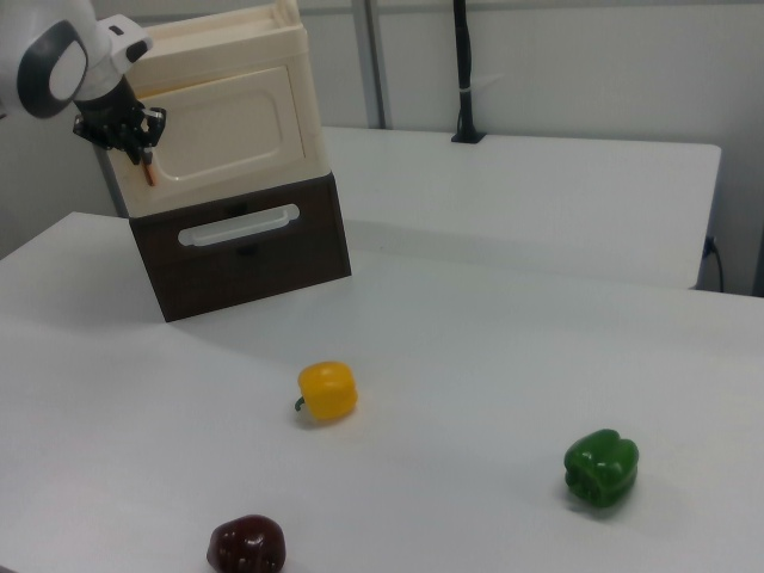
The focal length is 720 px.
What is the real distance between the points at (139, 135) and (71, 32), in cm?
24.3
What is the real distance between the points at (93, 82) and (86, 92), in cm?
1.8
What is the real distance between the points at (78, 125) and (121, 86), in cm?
12.0
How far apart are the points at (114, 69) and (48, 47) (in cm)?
13.3
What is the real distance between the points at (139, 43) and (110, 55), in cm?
4.6
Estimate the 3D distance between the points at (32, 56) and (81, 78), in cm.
6.7
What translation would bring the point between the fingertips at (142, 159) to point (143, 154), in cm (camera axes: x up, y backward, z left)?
0.2, 2.7, -1.1
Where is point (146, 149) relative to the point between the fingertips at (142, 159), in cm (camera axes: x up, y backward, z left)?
0.9, 3.1, -1.5
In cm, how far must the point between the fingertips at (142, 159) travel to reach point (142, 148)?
4.5
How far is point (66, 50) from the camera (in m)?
0.796
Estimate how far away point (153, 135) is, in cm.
103.8
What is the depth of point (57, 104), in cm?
81.0
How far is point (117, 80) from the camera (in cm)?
92.5
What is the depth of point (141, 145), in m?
1.056
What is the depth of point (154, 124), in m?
1.017
